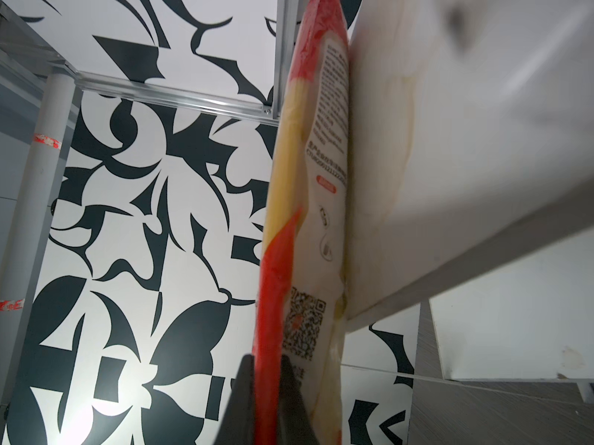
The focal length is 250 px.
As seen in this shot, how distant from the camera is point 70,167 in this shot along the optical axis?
588 mm

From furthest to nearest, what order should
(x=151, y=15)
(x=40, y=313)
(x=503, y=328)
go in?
(x=40, y=313) → (x=151, y=15) → (x=503, y=328)

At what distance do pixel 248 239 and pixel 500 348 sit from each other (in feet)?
1.669

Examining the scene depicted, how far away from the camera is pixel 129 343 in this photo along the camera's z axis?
57.2 centimetres

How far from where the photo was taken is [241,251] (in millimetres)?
633

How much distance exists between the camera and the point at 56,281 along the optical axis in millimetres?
558

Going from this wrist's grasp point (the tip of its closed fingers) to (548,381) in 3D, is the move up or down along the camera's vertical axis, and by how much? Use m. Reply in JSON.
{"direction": "down", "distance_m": 0.057}

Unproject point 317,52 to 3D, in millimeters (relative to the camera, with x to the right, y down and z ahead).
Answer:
(9, -72, 116)

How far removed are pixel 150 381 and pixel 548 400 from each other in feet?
2.378

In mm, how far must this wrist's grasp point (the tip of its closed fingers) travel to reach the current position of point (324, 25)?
146

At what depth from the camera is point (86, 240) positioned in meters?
0.578

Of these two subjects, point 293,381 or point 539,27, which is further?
point 293,381

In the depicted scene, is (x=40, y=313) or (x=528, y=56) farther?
(x=40, y=313)

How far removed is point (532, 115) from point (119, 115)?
0.809m

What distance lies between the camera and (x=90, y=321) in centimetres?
56.3

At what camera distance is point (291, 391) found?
0.236 ft

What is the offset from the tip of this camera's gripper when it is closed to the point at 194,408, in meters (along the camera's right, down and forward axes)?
(-0.241, 0.376, 0.489)

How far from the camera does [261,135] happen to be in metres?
0.668

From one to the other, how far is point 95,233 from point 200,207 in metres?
0.270

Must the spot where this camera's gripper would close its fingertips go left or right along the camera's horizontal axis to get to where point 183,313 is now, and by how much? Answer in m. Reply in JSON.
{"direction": "left", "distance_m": 0.276}

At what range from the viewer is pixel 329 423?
87 mm

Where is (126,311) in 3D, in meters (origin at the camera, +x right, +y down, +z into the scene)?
(-0.426, 0.208, 0.578)

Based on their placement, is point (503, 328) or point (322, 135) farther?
point (503, 328)

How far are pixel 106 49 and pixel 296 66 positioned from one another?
63.9 centimetres

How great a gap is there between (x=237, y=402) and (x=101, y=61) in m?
0.757

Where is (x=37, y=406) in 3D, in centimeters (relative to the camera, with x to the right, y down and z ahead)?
(-62.6, 41.7, 52.8)

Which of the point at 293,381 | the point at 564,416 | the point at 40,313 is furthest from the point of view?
the point at 40,313
